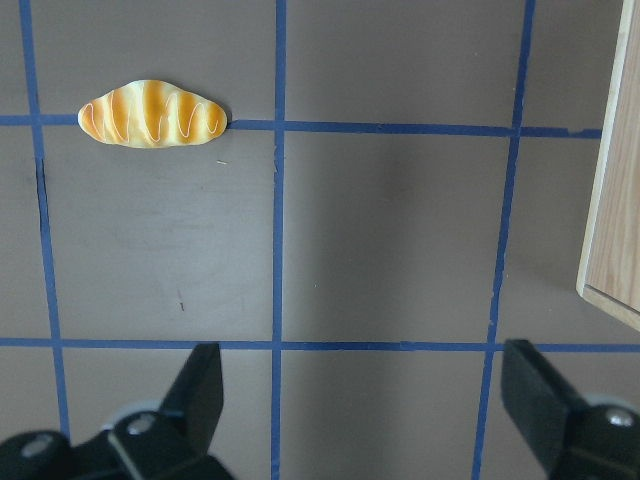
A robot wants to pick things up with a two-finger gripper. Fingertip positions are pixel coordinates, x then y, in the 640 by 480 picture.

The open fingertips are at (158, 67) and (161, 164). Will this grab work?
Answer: Yes

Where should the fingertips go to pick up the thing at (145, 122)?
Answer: [[152, 72], [162, 159]]

